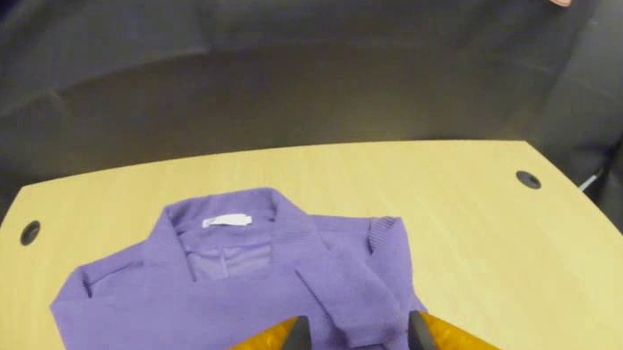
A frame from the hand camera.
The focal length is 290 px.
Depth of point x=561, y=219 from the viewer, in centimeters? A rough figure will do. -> 32 centimeters
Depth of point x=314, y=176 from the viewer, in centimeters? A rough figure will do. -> 42 centimeters
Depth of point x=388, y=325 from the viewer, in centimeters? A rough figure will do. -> 19 centimeters
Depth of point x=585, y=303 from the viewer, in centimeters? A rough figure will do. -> 19 centimeters
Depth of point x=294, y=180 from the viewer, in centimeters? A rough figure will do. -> 42 centimeters
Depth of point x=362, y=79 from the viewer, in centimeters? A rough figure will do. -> 42 centimeters
